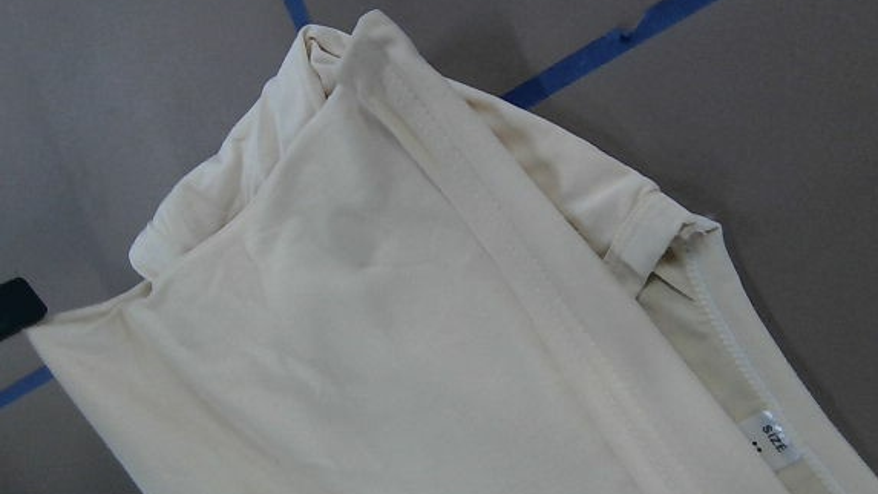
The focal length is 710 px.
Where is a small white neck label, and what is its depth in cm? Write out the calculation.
Position in the image: (763, 433)
Edges: (753, 416), (786, 466)
Size in pixels = √((786 − 753)² + (466 − 416)²) = 60 px
Real size ≈ 2.1 cm
Distance from the camera = focal length × real size ÷ size in pixels = 710 × 2.1 ÷ 60 = 24.9 cm
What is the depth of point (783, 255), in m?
0.247
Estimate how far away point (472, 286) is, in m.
0.288
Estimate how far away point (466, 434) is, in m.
0.295
